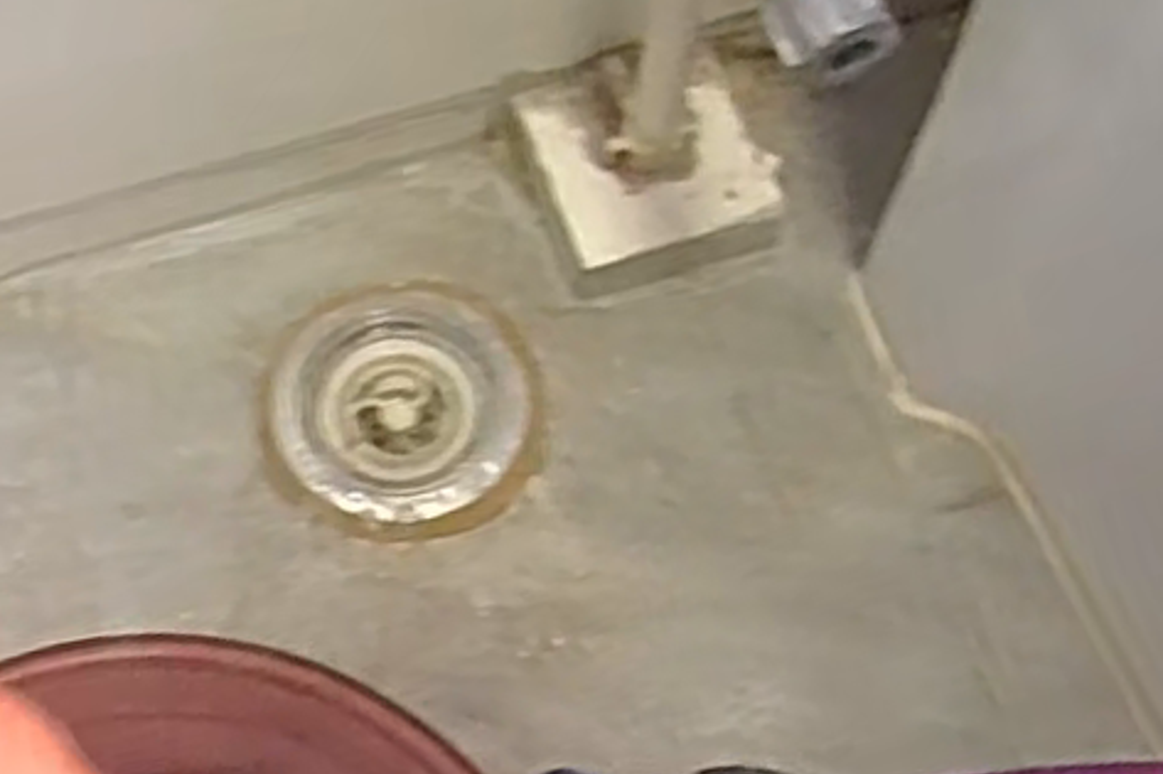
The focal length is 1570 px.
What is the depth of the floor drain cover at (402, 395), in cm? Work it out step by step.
Edge pixels: (262, 410), (541, 410)
Actual size ≈ 13.4 cm
Size in the image = 541 − 262 = 279 px
Depth = focal length × actual size ÷ size in the image = 1570 × 13.4 ÷ 279 = 75.4 cm
